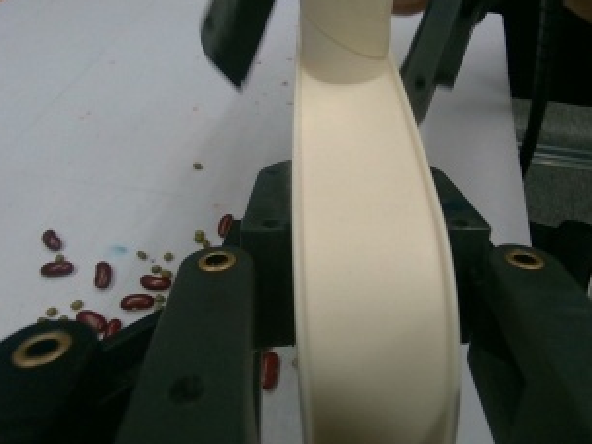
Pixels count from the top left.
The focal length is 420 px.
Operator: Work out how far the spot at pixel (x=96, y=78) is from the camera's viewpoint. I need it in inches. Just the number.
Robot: 14.1
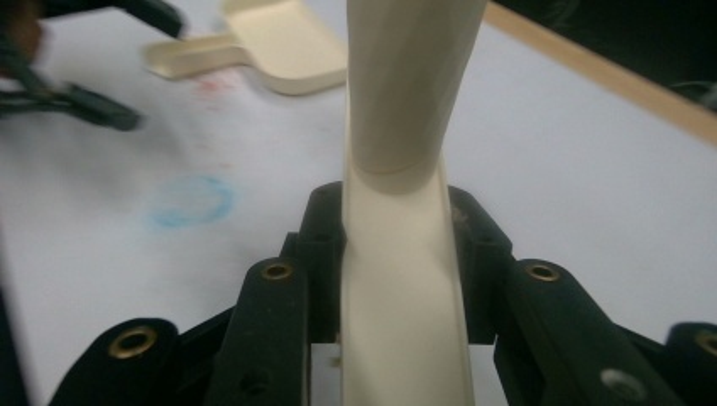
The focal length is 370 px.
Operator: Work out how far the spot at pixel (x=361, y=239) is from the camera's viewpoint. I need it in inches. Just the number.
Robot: 3.5
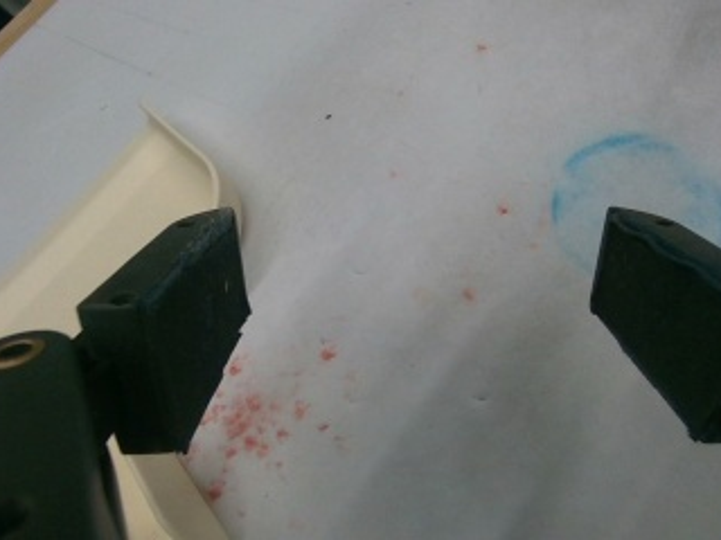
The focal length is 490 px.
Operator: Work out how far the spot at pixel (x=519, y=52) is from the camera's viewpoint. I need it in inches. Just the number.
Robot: 6.8
